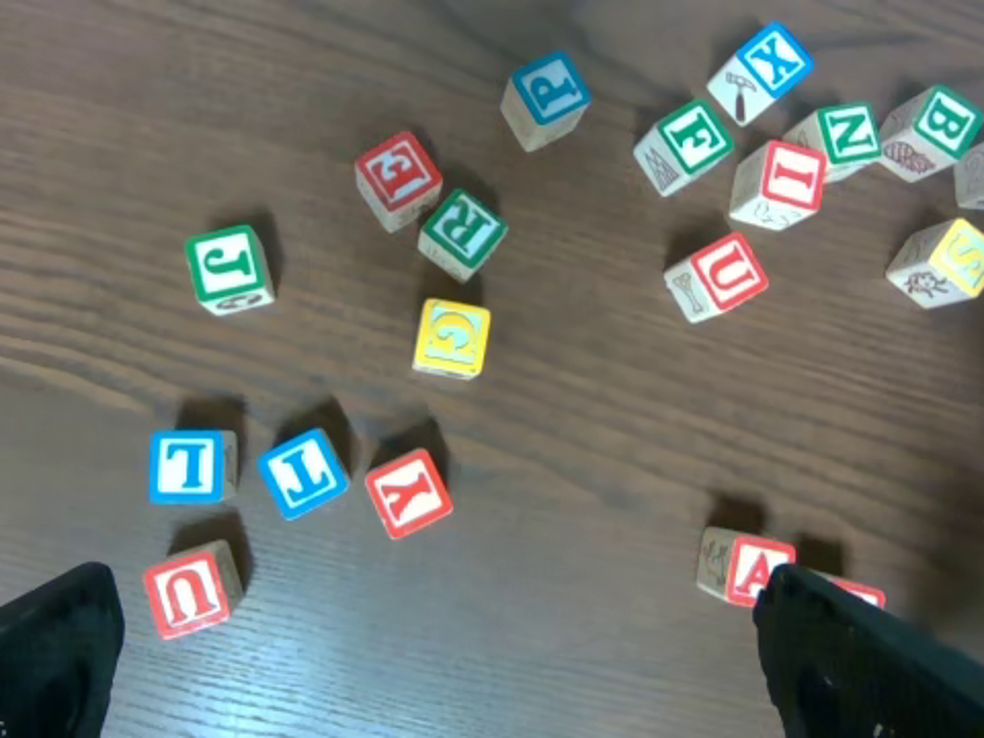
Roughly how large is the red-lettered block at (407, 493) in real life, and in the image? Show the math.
True size ≈ 3.1 cm
Opposite edges: (376, 509), (440, 477)
Apparent size = √((440 - 376)² + (509 - 477)²) = 72 px
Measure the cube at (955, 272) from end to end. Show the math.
True size ≈ 4.1 cm
Opposite edges: (910, 236), (980, 293)
Apparent size = √((980 - 910)² + (293 - 236)²) = 90 px
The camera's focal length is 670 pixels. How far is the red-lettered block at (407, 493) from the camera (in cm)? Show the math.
Depth = focal length × true size / apparent size = 670 × 3.1 / 72 = 28.8 cm
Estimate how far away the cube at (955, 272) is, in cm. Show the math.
Depth = focal length × true size / apparent size = 670 × 4.1 / 90 = 30.5 cm
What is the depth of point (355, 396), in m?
0.319
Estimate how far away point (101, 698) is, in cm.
9.2
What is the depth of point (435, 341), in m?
0.294
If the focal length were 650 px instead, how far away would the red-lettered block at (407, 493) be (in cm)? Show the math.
Depth = focal length × true size / apparent size = 650 × 3.1 / 72 = 28.0 cm
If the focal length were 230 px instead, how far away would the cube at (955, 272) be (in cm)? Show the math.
Depth = focal length × true size / apparent size = 230 × 4.1 / 90 = 10.5 cm
